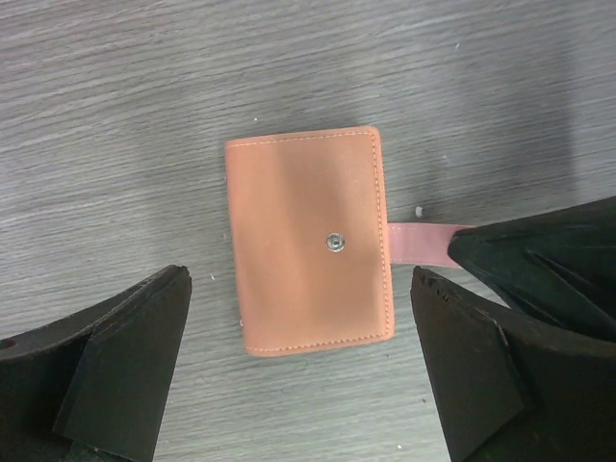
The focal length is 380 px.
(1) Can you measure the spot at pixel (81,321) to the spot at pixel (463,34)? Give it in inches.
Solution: 7.9
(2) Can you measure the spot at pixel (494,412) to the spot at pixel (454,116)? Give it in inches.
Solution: 5.8
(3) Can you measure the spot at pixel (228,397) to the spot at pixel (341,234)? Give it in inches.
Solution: 4.5
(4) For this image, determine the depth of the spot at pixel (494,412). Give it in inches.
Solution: 3.4
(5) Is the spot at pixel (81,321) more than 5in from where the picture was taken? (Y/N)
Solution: N
